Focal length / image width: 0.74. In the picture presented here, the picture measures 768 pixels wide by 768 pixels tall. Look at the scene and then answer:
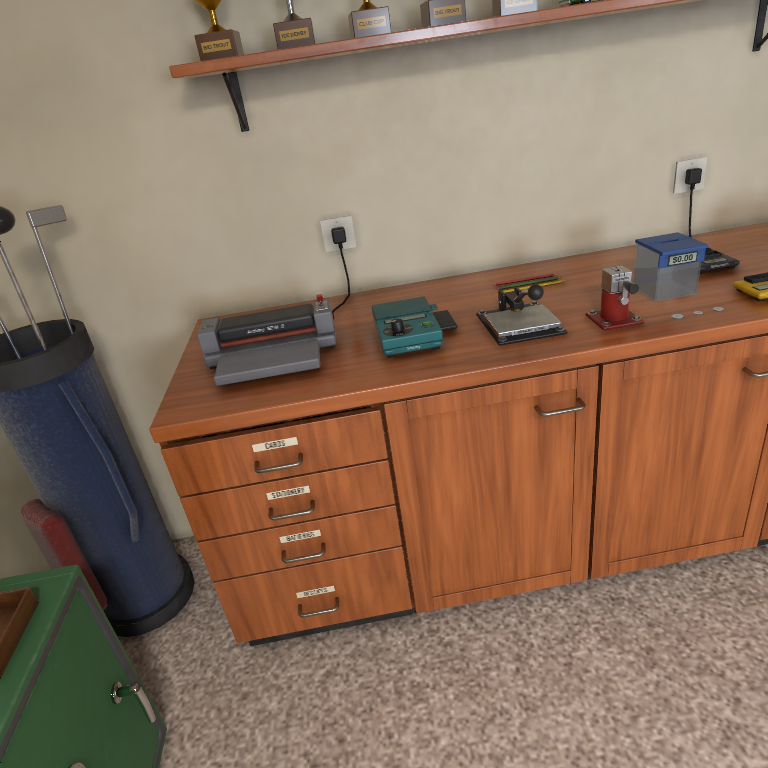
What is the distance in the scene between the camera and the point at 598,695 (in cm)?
129.8

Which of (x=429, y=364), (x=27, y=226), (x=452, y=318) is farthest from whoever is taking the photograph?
(x=27, y=226)

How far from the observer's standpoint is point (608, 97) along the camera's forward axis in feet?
4.79

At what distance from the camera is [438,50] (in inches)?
53.72

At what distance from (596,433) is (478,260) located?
621mm

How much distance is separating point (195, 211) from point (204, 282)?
18.8 cm

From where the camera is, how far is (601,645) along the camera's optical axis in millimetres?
1403

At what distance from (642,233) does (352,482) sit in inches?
43.93

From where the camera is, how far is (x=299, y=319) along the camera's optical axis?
1.28 meters

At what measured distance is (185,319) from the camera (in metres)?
1.60

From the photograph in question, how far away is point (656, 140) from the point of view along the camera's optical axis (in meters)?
1.53

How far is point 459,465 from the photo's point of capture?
123.6 centimetres

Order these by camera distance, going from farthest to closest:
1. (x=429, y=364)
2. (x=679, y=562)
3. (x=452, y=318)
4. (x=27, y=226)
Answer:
(x=679, y=562), (x=27, y=226), (x=452, y=318), (x=429, y=364)

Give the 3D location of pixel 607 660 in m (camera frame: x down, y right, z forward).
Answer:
(0.661, 0.534, 1.368)

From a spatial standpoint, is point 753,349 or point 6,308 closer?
point 753,349

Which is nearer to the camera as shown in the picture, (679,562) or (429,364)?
(429,364)

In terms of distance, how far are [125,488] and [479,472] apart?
2.778 ft

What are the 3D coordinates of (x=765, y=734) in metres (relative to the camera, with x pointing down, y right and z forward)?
(0.724, 0.788, 1.183)

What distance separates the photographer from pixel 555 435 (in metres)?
1.23

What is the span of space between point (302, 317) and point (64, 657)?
30.88 inches

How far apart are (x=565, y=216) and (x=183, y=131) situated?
1.02 m

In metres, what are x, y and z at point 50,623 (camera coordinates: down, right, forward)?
(0.411, -0.573, 0.983)

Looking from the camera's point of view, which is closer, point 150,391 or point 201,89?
point 201,89
